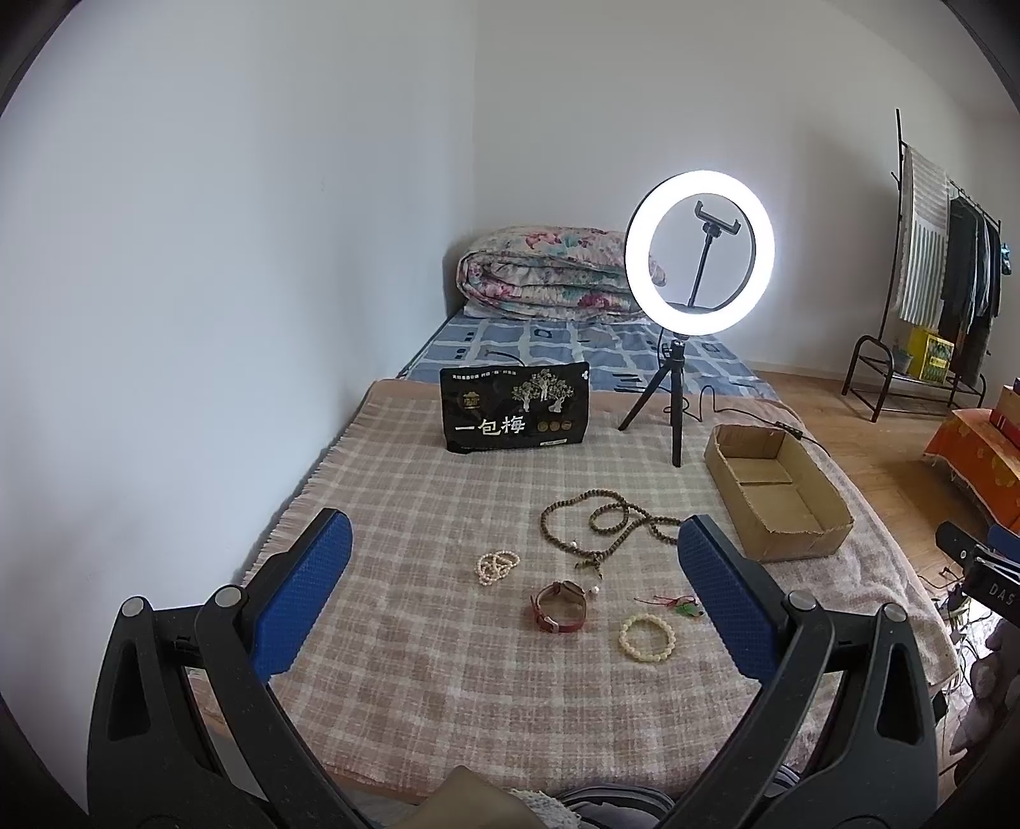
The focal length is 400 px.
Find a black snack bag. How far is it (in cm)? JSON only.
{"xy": [494, 407], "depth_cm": 62.0}
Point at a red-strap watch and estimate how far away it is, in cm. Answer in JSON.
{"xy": [572, 591], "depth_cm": 38.8}
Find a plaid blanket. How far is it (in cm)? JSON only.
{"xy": [419, 671], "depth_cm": 31.0}
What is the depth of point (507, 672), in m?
0.316
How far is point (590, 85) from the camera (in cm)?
132.4
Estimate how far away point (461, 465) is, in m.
0.607
